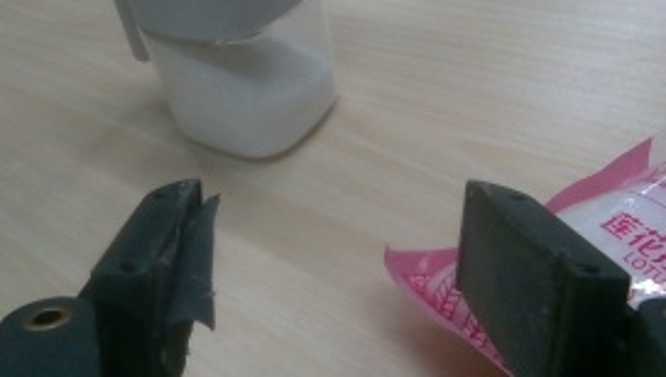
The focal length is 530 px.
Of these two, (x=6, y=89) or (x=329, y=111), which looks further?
(x=6, y=89)

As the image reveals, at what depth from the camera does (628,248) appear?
143 millimetres

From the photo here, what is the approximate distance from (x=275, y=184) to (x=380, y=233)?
0.056m

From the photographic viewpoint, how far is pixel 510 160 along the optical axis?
237 millimetres

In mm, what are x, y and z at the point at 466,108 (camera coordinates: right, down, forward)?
(64, -38, 263)

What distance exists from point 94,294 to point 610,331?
0.066 m

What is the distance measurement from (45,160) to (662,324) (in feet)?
0.929

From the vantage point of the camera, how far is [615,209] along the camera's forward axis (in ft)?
0.505

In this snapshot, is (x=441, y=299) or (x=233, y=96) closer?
(x=441, y=299)

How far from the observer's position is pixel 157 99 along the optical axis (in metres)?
0.298

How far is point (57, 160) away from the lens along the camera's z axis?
271 millimetres

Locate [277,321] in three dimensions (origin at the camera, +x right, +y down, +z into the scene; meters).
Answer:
(-0.020, 0.048, 0.192)

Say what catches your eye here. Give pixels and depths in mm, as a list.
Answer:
- container (224, 23): 198 mm

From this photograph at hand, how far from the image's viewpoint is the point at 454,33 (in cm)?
31.1

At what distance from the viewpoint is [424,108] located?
266 mm

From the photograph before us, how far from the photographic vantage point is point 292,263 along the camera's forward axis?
210mm

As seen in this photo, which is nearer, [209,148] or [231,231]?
[231,231]

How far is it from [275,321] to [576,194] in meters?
0.108
